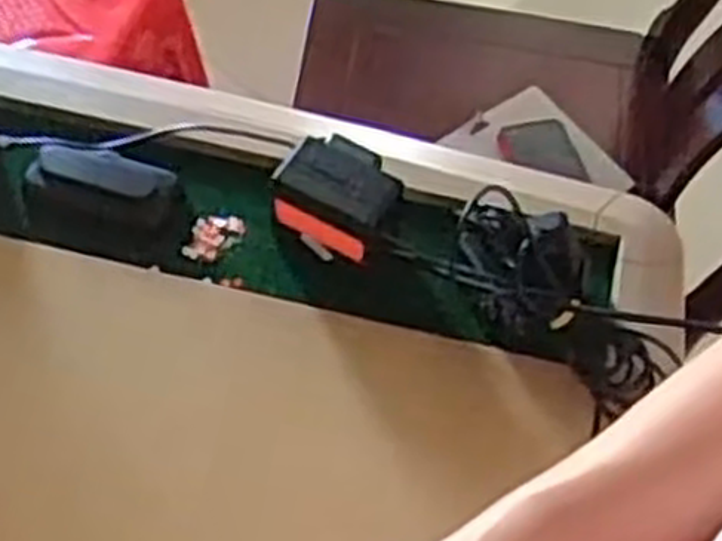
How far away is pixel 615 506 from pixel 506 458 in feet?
0.856

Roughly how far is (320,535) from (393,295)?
0.526ft

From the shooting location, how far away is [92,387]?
68.6cm

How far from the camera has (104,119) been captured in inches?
32.03

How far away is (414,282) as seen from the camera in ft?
2.410

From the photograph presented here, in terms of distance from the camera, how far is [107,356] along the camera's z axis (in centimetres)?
69.6

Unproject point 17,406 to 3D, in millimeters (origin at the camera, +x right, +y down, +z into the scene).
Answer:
(-205, 80, 672)

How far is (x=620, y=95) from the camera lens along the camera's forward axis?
53.24 inches

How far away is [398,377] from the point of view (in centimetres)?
71.6

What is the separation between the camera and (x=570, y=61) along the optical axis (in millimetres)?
1346

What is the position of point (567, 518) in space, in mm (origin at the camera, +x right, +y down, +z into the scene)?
(81, 97, 454)

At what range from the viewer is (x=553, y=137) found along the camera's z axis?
123.7 centimetres

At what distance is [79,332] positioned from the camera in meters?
0.702

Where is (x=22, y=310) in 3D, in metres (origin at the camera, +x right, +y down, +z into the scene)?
(-0.213, 0.024, 0.707)
